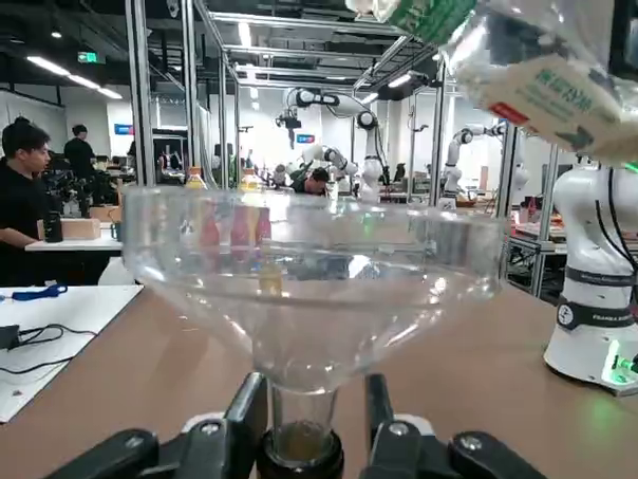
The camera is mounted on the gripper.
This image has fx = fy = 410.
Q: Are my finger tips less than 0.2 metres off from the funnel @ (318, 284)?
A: Yes.
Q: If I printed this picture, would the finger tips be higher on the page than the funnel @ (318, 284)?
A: No.
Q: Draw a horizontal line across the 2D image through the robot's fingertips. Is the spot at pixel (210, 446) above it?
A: No.
